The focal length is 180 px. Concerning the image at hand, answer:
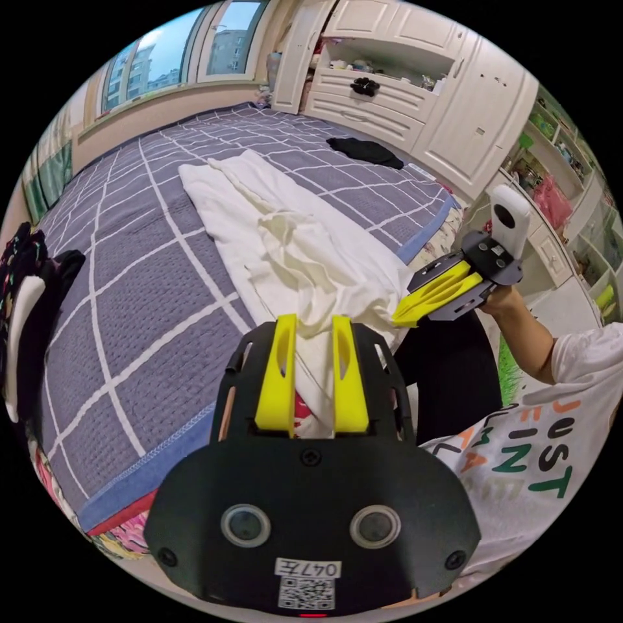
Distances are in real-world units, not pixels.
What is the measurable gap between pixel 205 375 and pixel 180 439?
0.09 meters

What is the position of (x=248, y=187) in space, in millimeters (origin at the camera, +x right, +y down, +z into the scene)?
(-162, -326, 378)

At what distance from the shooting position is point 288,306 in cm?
24.5

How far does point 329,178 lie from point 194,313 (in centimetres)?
61.7

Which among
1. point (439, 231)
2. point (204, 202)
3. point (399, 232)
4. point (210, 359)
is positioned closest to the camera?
point (210, 359)

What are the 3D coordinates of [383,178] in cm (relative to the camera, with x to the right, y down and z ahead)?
(33.0, -63.9, 67.0)

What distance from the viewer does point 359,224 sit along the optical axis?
0.43m

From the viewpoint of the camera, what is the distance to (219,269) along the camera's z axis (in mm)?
273

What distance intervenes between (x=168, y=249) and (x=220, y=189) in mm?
217

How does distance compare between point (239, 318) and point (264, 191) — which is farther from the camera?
point (264, 191)

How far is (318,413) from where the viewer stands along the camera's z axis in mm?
201

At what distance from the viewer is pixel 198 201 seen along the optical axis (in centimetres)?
32.1

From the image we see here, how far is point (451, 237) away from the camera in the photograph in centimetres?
61.0

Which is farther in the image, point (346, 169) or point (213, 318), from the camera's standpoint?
point (346, 169)

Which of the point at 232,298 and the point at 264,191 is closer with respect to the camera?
the point at 232,298

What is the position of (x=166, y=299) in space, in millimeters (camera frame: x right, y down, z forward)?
(-221, -25, 222)

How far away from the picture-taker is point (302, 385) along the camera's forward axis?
0.678 feet

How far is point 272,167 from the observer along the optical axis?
47.8cm

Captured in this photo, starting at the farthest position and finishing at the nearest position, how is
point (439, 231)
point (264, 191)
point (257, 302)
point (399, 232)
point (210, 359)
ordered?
point (439, 231)
point (399, 232)
point (264, 191)
point (257, 302)
point (210, 359)

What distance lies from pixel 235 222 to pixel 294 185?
0.26 meters

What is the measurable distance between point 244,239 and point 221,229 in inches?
2.16

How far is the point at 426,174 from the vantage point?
0.87 metres

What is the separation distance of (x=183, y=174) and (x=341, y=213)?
19.89 inches
